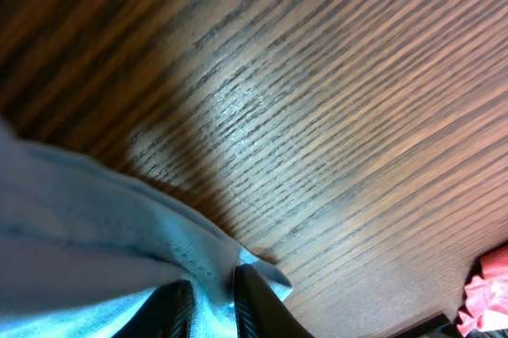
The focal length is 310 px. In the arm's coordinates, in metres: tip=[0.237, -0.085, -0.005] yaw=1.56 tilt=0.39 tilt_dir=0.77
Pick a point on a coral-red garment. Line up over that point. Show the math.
Coral-red garment: at (489, 315)
Spot straight below the gripper: (211, 279)
Error right in the image ≈ 0.216 m
Error up in the image ≈ -0.144 m
Image right, in the arm's axes = (cos(yaw), sin(yaw)) = (cos(1.56), sin(1.56)) = (0.011, 1.000)
Image up, in the arm's axes = (-sin(yaw), cos(yaw)) = (-1.000, 0.011)
Move = error right * image right + error up * image up = 0.216 * (0.011, 1.000) + (-0.144) * (-1.000, 0.011) = (0.146, 0.214) m
Target = tip + move = (0.237, -0.085) + (0.146, 0.214) = (0.383, 0.129) m
Length of the move = sqrt(0.146^2 + 0.214^2) = 0.259 m
Lined up before moving (within 0.02 m)? 0.259 >= 0.02, so no
